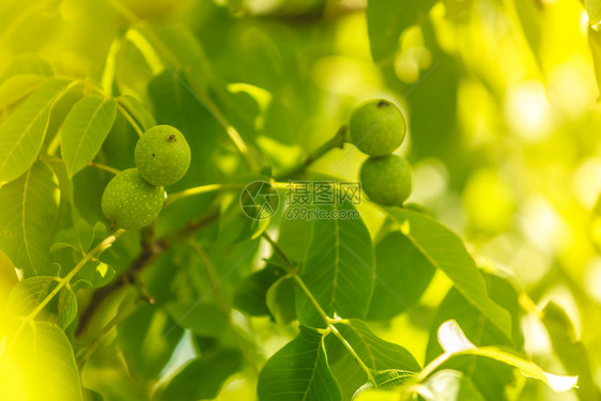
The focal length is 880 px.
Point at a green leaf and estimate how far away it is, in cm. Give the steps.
Position in the image: (450, 262)
Opposite edges: (402, 209), (511, 333)
Size in pixels = sqrt((511 - 402)^2 + (333 - 209)^2) = 165 px
Real size ≈ 11.4 cm
Distance from the camera = focal length * real size / size in pixels = 880 * 11.4 / 165 = 60.8 cm
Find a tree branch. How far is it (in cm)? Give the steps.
Position in the image: (139, 266)
Opposite edges: (75, 332), (217, 211)
Size in pixels = sqrt((217 - 75)^2 + (332 - 211)^2) = 187 px
Real size ≈ 14.1 cm
Distance from the camera = focal length * real size / size in pixels = 880 * 14.1 / 187 = 66.4 cm
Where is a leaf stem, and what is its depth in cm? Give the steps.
Position in the image: (68, 278)
Opposite edges: (10, 346), (124, 230)
Size in pixels = sqrt((124 - 10)^2 + (346 - 230)^2) = 163 px
Real size ≈ 10.4 cm
Distance from the camera = focal length * real size / size in pixels = 880 * 10.4 / 163 = 56.1 cm
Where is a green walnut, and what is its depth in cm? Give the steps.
Position in the image: (132, 200)
Opposite edges: (103, 197), (162, 204)
Size in pixels = sqrt((162 - 103)^2 + (204 - 197)^2) = 59 px
Real size ≈ 3.7 cm
Distance from the camera = focal length * real size / size in pixels = 880 * 3.7 / 59 = 55.2 cm
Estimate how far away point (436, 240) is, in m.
0.62
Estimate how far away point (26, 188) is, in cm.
58.6
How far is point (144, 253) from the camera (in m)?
0.65
